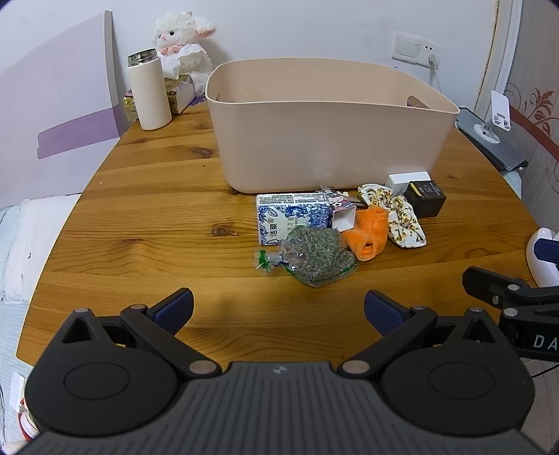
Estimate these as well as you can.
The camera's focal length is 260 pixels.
Q: Any idea how wide the orange cloth is in mm?
A: About 37 mm across.
Q: Estimate the camera's range to the orange cloth. Report lengths in mm.
A: 236 mm from the camera.
Q: Estimate depth: the worktop. Report lengths in mm.
A: The depth is 277 mm.
Q: Quick one: depth of the beige bin in mm?
A: Estimated at 238 mm.
